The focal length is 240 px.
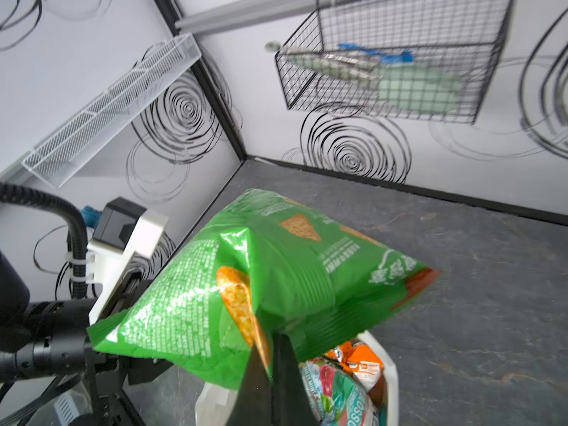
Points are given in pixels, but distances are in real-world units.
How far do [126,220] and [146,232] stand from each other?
1.6cm

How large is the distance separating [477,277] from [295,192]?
1.470 ft

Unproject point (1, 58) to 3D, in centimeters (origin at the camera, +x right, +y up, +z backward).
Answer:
(-51.2, 26.1, -40.0)

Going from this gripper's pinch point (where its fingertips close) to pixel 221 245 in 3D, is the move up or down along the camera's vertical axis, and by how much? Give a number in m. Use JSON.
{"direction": "up", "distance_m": 0.037}

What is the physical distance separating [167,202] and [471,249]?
78.7cm

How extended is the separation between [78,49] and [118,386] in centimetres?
62.2

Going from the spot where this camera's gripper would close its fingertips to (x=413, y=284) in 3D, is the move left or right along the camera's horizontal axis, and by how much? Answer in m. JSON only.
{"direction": "right", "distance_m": 0.064}

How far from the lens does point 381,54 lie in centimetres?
33.7

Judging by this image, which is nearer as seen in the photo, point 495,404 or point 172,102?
point 495,404

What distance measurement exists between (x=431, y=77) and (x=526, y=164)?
0.339 metres

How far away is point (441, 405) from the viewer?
15.03 inches

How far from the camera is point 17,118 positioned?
432 mm

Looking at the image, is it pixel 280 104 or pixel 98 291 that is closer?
pixel 98 291

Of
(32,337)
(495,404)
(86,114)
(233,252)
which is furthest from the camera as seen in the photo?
(86,114)

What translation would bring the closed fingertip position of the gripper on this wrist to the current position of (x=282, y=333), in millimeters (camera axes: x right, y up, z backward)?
(4, 7, 3)

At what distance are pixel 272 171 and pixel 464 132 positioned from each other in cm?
51.2

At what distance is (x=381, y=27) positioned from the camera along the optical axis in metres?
0.405

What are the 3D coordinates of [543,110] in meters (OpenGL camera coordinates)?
(0.421, 0.156, -0.412)

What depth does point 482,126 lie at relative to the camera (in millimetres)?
474

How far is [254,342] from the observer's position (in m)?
0.086

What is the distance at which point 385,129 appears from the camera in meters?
0.582

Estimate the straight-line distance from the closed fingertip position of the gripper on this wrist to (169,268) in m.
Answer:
0.058

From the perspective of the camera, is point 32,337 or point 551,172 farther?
point 551,172

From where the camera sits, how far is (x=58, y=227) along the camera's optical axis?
52.6 cm

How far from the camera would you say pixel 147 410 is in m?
0.492

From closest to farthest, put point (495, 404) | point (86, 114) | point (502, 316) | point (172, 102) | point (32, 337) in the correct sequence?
point (32, 337), point (495, 404), point (502, 316), point (86, 114), point (172, 102)

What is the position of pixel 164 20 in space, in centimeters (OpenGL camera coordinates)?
(-31.1, 46.6, -59.9)
